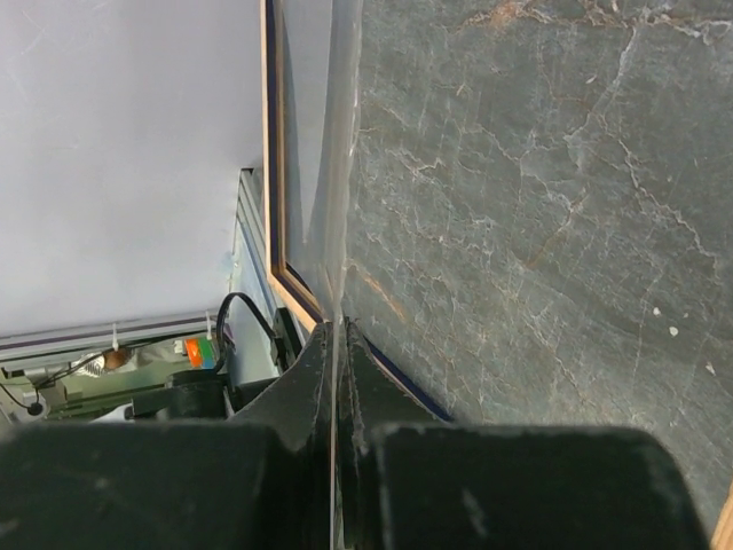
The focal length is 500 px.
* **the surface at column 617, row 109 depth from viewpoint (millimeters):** 161
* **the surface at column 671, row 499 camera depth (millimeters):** 32
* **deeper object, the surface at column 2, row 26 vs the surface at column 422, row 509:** surface at column 2, row 26
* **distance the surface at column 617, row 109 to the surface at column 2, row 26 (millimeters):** 508
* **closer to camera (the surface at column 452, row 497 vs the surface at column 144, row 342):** surface at column 452, row 497
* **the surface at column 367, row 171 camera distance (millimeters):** 319
